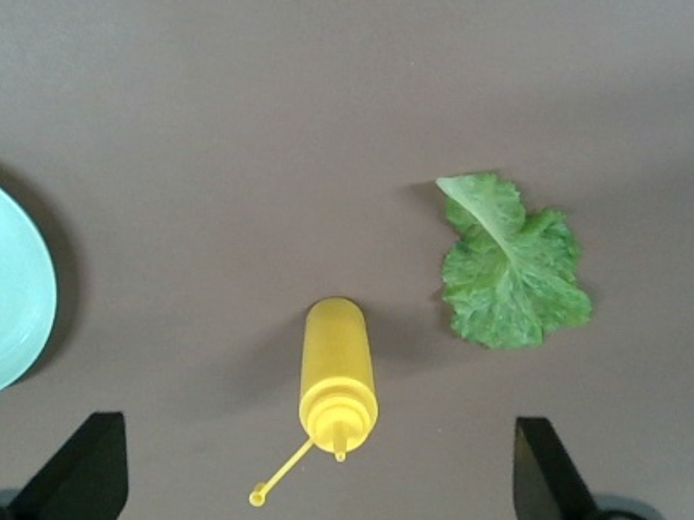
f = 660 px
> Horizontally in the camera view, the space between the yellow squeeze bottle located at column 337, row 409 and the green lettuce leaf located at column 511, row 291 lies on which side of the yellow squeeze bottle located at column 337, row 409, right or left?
Right
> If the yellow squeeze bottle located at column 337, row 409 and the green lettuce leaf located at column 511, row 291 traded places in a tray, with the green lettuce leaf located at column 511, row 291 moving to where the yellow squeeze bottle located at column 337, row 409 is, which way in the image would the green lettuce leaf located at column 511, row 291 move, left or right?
Left
